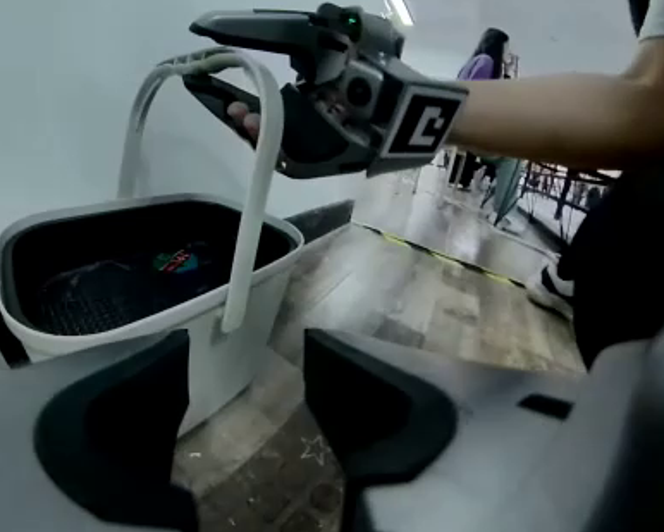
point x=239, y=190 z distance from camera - 42.2 cm
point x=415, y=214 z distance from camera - 144.6 cm
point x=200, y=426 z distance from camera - 24.8 cm
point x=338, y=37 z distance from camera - 13.3 cm
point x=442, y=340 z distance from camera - 52.4 cm
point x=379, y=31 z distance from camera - 13.4 cm
